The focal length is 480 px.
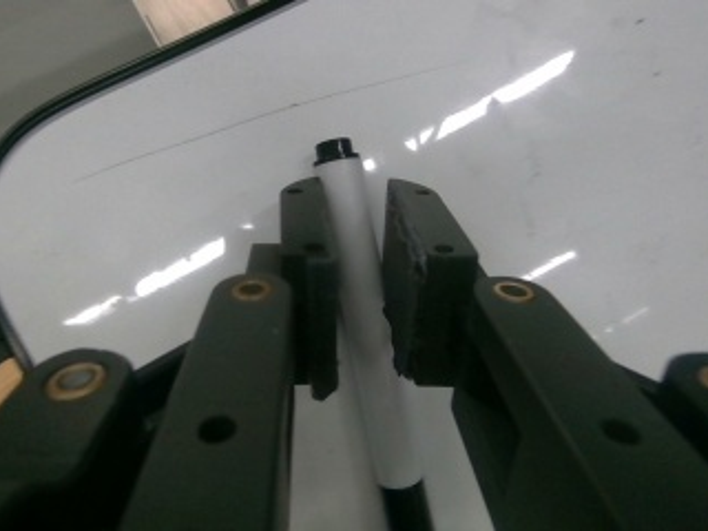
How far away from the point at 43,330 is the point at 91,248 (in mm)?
21

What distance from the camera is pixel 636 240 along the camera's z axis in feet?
0.39

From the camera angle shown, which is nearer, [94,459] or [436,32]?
[94,459]

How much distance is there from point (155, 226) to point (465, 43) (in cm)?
8.2

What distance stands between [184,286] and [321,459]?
0.05 meters

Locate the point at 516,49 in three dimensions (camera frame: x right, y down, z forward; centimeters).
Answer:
(3.8, -5.0, 11.4)

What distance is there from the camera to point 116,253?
104mm

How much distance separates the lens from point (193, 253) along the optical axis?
0.11 metres

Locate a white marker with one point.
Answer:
(341,182)

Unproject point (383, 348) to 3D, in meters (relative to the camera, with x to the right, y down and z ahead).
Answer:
(0.006, 0.017, 0.100)

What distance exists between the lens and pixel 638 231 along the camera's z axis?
0.12 m

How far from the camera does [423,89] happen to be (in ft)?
0.37

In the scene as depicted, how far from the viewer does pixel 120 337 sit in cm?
10.4

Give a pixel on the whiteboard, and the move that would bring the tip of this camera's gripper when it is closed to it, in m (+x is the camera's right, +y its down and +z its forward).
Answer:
(574, 167), offset (0.054, -0.019, 0.009)

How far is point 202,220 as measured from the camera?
4.17 inches

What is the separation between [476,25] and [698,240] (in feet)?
0.24

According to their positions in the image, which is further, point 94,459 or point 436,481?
point 436,481

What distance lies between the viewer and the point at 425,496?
114 millimetres
